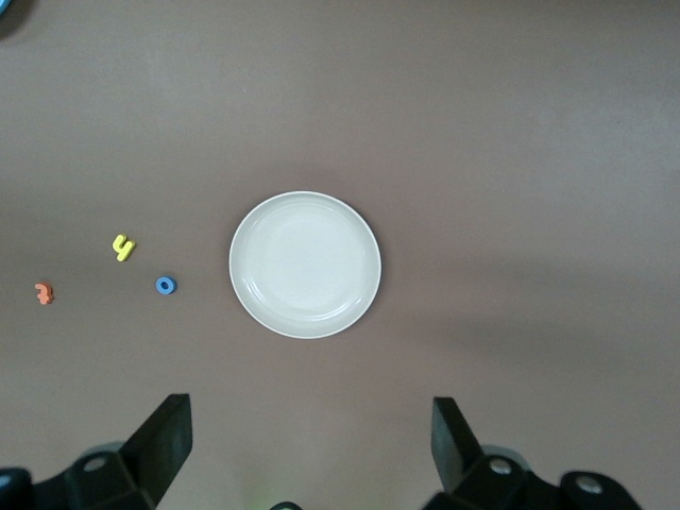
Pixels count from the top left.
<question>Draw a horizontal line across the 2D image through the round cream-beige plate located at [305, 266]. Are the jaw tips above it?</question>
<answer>no</answer>
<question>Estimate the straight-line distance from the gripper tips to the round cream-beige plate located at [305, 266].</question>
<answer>approx 0.40 metres</answer>
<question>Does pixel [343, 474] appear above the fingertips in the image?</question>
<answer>no</answer>
